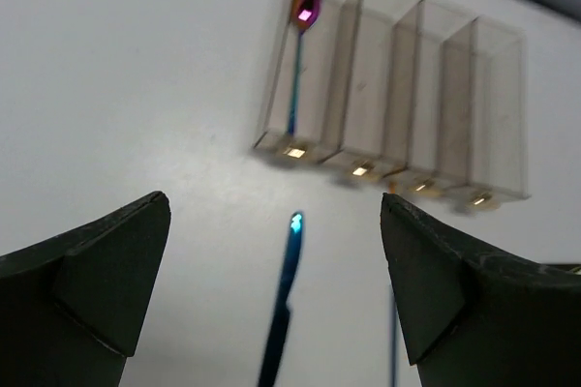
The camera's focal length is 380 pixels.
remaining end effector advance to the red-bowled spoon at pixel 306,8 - 14 inches
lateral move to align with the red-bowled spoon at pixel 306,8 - 1 inch to the right
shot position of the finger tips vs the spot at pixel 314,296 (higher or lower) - higher
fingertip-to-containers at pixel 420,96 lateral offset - 7 inches to the right
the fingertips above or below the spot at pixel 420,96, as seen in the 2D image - below
